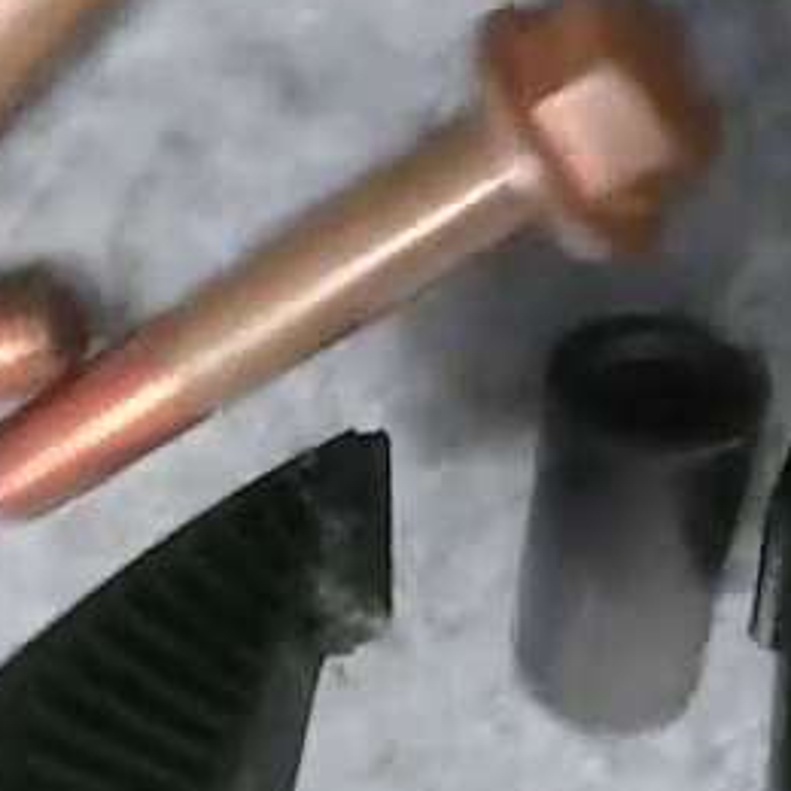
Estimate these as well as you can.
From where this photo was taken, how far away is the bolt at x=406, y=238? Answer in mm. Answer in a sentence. Seen from the camera, the bolt at x=406, y=238 lies at a depth of 104 millimeters.
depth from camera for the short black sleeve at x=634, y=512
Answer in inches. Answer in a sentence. The range from the camera to the short black sleeve at x=634, y=512 is 4.4 inches.
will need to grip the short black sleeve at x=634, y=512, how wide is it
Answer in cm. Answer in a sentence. To grasp the short black sleeve at x=634, y=512, the gripper must open about 1.8 centimeters.
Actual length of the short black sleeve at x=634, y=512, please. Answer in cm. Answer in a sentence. The actual length of the short black sleeve at x=634, y=512 is close to 3.8 centimeters.
